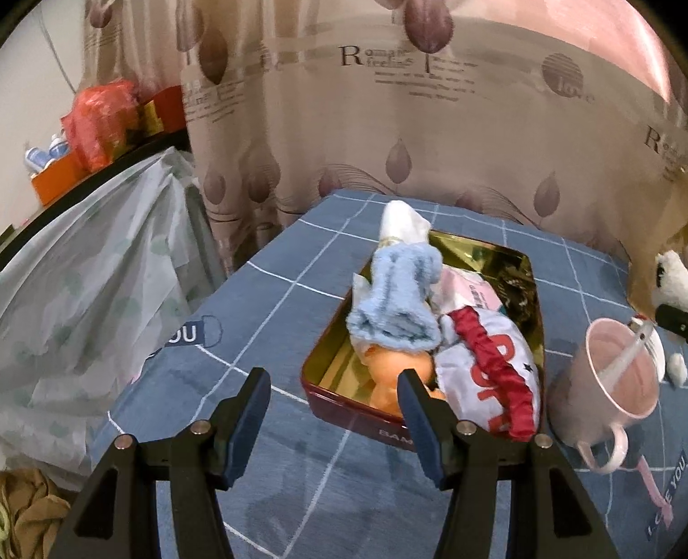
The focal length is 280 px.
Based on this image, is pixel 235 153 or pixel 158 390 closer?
pixel 158 390

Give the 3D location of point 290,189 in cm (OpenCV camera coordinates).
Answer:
(-11.1, -18.9, 55.2)

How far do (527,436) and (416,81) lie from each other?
0.486 meters

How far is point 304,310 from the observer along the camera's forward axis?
0.972 ft

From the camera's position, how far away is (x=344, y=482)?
0.513ft

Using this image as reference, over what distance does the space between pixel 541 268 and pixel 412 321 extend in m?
0.292

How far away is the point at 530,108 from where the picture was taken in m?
0.308

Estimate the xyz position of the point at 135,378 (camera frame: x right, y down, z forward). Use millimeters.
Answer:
(-220, 100, 216)

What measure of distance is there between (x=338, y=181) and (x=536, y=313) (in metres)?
0.461

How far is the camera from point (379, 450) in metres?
0.176

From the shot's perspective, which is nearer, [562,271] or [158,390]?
[158,390]

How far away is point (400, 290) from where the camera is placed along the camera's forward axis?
0.611 feet

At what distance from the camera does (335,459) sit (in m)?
0.171

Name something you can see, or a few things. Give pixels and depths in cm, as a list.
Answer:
- red-and-gold rectangular tin [336, 402]: 16.9 cm
- light blue fuzzy sock [396, 299]: 18.1 cm
- red-trimmed white cloth [491, 375]: 15.7 cm

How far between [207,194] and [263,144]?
0.176m

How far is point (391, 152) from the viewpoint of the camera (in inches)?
18.59

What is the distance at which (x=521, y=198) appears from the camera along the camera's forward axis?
414 millimetres

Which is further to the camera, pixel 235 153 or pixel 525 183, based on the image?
pixel 235 153
